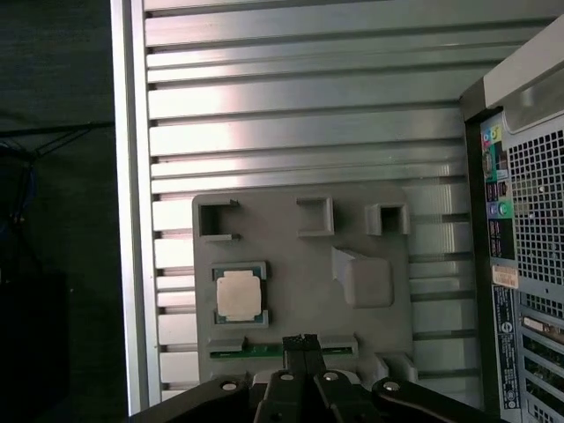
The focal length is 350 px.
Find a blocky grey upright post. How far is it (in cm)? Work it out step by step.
Location: (362, 278)
Opposite edges: (362, 255), (362, 307)
Apparent span = 307 − 255 = 52 px
Real span ≈ 3.3 cm
Depth = focal length × real span / apparent span = 350 × 3.3 / 52 = 22.2 cm
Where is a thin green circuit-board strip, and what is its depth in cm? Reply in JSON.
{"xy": [246, 351], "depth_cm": 33.7}
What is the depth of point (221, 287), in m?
0.343
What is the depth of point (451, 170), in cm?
36.0
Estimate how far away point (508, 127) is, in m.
0.299
